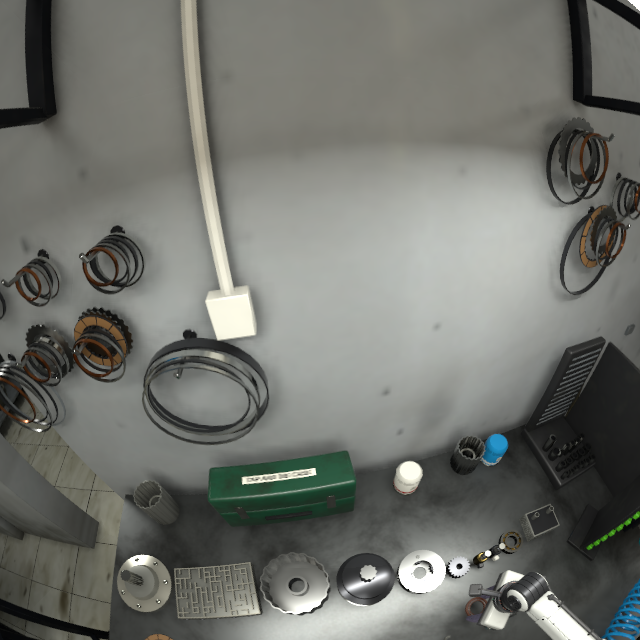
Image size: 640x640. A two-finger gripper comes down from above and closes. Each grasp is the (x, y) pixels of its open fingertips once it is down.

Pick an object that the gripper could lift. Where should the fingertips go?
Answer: [[403, 555], [417, 570]]

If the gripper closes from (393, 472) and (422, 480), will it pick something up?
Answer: Yes

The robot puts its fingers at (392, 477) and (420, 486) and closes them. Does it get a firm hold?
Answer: Yes

